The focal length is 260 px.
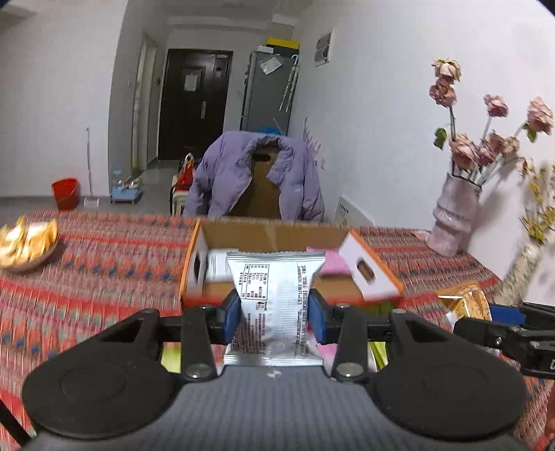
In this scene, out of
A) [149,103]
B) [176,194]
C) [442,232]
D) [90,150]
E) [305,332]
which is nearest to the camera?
[305,332]

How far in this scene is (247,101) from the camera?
265.8cm

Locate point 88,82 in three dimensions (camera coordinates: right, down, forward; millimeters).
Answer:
(-1852, -1475, 1750)

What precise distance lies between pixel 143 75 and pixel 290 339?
13.480 feet

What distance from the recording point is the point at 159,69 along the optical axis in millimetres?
3412

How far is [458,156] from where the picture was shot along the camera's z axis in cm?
46.6

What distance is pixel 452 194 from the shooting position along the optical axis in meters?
0.600

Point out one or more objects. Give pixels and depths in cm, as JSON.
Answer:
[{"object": "silver snack packet", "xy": [276, 295], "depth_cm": 12.9}, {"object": "open red cardboard box", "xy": [357, 264], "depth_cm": 49.2}, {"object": "purple jacket", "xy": [230, 168], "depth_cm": 118.2}, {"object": "patterned red tablecloth", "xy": [104, 271], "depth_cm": 39.1}]

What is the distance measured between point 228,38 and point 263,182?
154.28 inches

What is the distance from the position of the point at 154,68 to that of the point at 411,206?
409.6 cm

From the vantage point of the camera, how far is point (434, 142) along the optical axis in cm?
57.1

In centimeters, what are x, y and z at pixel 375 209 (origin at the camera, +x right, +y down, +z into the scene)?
(51.7, -11.2, 126.6)

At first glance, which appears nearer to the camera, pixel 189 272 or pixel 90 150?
pixel 189 272

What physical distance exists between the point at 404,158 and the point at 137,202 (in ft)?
8.248

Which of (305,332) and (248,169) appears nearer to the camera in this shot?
(305,332)

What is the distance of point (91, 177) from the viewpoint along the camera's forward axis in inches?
86.69

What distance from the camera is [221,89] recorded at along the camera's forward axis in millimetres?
4006

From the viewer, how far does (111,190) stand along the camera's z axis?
2386 mm
